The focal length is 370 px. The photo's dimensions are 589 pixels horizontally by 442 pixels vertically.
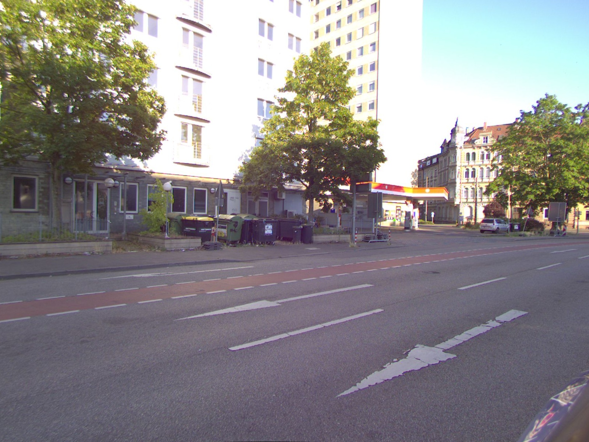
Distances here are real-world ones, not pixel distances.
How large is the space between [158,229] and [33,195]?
19.7 feet

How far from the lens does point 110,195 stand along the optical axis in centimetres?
1880

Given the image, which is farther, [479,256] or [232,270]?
[479,256]

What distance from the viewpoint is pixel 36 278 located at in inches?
346

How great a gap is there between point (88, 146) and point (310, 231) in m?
12.0

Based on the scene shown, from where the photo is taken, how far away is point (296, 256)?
1520 cm

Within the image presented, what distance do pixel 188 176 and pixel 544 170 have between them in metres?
50.5

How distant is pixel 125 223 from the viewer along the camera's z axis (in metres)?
19.4

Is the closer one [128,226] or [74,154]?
[74,154]

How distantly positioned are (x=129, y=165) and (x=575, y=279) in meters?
19.3

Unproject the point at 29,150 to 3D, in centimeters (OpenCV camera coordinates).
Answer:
(-1007, -258, 1318)

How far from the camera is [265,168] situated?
19.1m

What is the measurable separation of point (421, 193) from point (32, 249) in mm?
36040

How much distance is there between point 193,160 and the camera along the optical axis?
2168 centimetres

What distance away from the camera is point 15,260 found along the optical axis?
10.5 metres

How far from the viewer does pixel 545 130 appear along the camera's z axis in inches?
1839

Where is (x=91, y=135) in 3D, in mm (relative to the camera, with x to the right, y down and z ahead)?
(-6883, -2798, 11928)

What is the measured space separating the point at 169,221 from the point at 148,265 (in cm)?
552

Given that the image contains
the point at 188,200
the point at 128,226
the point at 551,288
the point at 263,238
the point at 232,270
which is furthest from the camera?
the point at 188,200

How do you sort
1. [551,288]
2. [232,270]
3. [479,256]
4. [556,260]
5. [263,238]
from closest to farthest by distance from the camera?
1. [551,288]
2. [232,270]
3. [556,260]
4. [479,256]
5. [263,238]

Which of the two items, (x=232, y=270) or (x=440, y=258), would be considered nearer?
(x=232, y=270)

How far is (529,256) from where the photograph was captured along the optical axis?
1597 centimetres

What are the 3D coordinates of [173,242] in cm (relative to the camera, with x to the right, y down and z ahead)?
(-510, 89, 1506)
